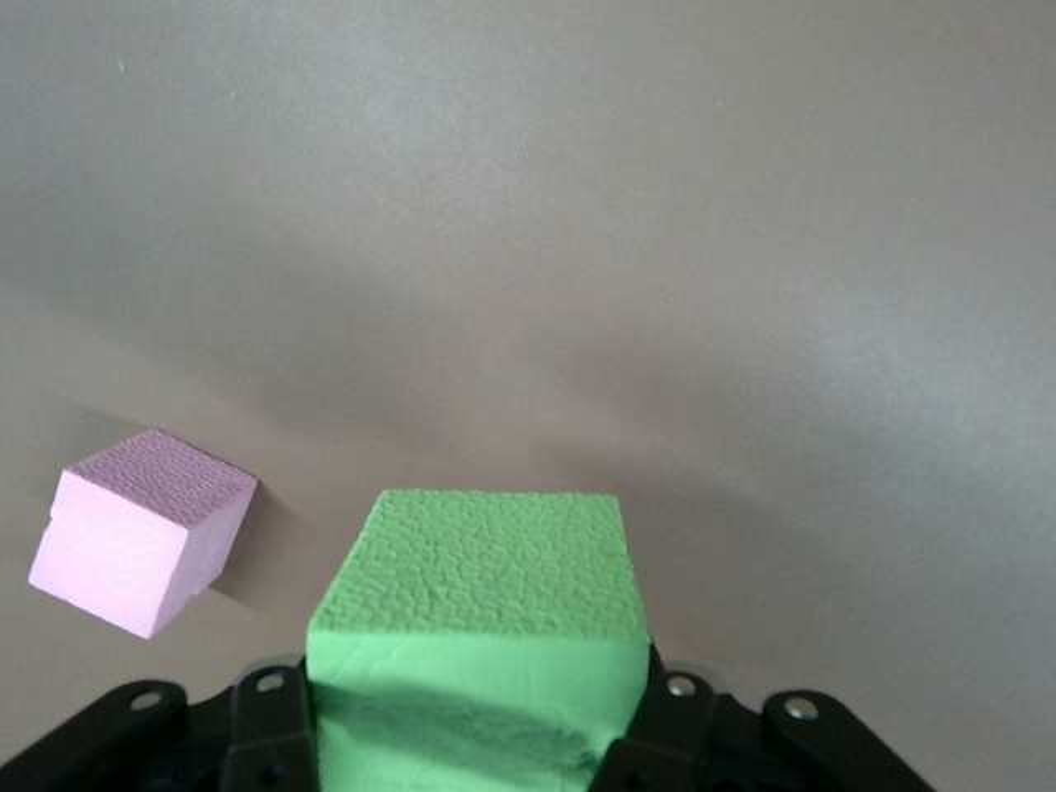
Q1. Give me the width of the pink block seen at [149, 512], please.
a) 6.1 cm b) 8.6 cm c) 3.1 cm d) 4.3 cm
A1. b) 8.6 cm

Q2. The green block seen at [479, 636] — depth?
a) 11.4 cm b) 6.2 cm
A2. a) 11.4 cm

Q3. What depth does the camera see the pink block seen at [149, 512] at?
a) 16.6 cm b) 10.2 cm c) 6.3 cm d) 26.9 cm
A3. d) 26.9 cm

